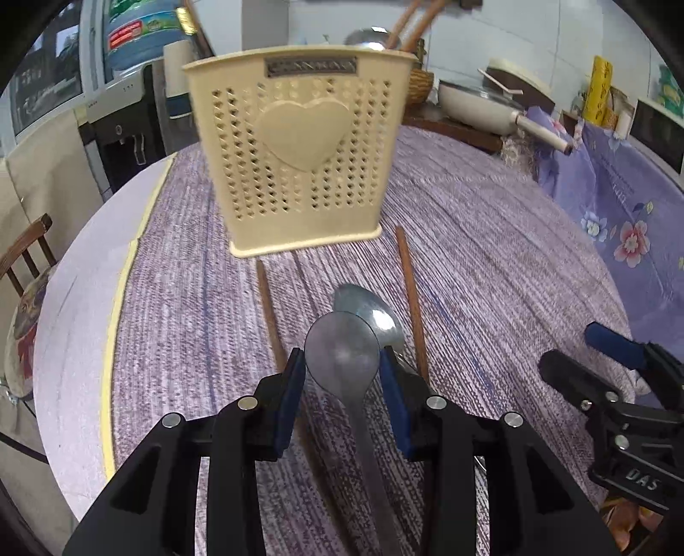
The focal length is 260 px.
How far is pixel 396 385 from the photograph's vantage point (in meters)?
0.087

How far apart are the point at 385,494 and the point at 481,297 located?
156 mm

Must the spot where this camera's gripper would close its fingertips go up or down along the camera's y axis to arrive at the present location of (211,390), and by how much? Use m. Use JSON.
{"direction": "down", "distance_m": 0.026}

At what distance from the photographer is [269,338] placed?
158mm

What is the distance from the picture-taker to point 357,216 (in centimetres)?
20.6

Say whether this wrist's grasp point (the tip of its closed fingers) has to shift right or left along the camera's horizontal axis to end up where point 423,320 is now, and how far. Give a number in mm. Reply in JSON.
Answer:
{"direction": "right", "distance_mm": 55}

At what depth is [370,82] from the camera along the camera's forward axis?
0.398 feet

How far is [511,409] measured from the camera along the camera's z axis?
0.418ft

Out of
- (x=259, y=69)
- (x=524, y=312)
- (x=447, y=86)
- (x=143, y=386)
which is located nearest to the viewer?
(x=259, y=69)

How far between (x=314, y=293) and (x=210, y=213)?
161mm

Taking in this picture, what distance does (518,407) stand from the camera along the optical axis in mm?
128

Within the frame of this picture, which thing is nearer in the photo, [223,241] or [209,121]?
[209,121]

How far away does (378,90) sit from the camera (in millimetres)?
126

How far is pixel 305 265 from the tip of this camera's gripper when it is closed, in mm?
91

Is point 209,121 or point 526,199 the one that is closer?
point 209,121

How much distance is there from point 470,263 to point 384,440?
0.165 metres

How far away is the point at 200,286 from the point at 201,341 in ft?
0.164

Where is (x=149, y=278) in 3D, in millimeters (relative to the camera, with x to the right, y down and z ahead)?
(-169, -8, 185)

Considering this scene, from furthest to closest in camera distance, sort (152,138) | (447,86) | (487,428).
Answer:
(447,86) > (152,138) > (487,428)

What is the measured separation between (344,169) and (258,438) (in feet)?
0.543

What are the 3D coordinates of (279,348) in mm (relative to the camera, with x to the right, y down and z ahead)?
(-39, 37, 153)

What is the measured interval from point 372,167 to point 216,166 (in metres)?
0.108

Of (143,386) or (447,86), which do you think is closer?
(143,386)

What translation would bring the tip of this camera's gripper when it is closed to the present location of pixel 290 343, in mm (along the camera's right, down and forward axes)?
(-32, 0, 26)

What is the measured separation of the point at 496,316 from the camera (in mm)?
175

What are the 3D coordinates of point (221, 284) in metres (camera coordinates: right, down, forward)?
(-0.092, -0.002, 0.184)

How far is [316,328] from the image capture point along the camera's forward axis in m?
0.124
